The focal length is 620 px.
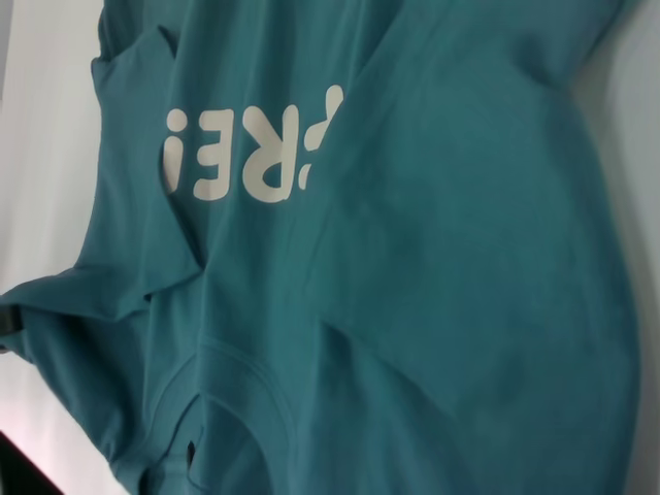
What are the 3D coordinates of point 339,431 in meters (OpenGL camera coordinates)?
(0.002, -0.079, -0.274)

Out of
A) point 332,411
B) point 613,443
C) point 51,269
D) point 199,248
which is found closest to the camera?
point 613,443

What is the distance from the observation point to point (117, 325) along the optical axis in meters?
0.456

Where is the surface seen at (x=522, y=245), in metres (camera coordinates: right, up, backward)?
(0.066, 0.001, -0.221)

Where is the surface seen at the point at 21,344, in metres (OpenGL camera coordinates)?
(-0.226, -0.068, -0.454)

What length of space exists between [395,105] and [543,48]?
0.221ft

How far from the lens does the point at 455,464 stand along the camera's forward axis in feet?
0.772

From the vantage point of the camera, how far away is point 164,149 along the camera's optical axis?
41.4 cm

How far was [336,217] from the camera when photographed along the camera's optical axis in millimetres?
279

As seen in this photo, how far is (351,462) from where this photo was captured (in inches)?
10.65

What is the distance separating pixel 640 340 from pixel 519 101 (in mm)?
90

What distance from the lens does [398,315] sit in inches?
10.06

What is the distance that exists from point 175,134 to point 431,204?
0.218 m

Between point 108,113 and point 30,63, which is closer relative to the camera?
point 108,113

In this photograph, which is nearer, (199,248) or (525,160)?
(525,160)

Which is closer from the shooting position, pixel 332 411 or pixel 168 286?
pixel 332 411

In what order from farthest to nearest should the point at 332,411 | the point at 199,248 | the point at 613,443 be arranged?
the point at 199,248, the point at 332,411, the point at 613,443

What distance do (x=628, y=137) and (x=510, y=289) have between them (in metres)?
0.064

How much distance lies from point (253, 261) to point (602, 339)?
0.620 ft

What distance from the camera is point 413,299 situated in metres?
0.252

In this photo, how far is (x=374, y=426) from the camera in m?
0.263

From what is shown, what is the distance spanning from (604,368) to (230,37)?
0.940ft

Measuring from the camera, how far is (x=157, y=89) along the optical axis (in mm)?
443
